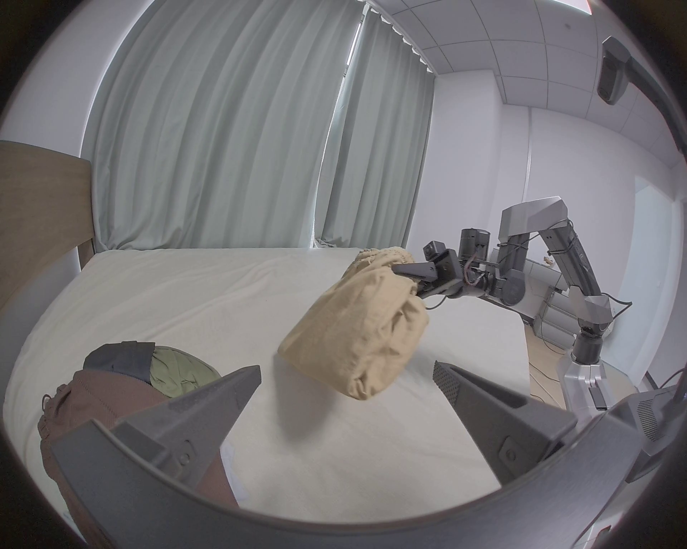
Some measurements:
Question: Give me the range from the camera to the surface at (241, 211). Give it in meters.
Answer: 1.029 meters.

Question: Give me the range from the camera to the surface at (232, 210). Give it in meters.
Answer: 1.001 meters.

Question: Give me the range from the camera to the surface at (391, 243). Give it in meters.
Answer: 2.096 meters.

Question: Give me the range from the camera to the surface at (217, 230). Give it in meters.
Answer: 0.978 meters.

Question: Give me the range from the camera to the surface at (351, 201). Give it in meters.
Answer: 1.537 meters.

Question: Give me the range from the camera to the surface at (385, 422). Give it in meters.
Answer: 0.259 meters.

